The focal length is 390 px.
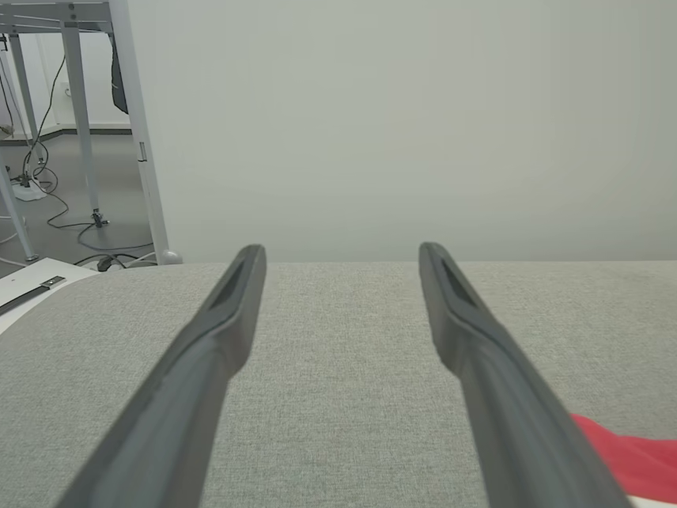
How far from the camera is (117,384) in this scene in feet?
0.932

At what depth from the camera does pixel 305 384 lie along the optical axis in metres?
0.287

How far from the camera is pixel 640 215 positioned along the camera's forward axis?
2.127 ft

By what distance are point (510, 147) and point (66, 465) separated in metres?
0.640

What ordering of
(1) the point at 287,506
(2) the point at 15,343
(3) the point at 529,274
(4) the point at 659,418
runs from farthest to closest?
(3) the point at 529,274 → (2) the point at 15,343 → (4) the point at 659,418 → (1) the point at 287,506

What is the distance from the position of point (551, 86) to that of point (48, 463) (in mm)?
696

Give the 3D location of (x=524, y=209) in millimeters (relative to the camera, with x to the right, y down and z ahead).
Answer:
(310, -75, 646)

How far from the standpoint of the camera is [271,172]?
0.625 m

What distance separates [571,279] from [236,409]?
379 mm

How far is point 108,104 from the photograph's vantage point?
87.34 inches

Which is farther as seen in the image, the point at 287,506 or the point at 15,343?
the point at 15,343

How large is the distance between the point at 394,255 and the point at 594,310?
351 millimetres

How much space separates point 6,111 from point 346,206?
7.163ft

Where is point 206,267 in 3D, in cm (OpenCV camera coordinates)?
(-15.8, 1.5, 45.7)

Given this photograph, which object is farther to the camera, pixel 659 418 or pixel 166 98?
pixel 166 98

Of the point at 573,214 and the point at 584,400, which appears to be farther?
the point at 573,214

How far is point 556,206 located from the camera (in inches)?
25.29

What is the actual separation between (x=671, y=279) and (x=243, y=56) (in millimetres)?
622

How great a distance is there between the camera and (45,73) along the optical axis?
2092 millimetres

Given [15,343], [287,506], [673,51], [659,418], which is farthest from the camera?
[673,51]

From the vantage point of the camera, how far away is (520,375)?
7.2cm

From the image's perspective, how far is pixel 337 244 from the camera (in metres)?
0.686

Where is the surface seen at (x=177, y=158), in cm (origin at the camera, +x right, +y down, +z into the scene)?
(-26.5, -15.7, 61.6)
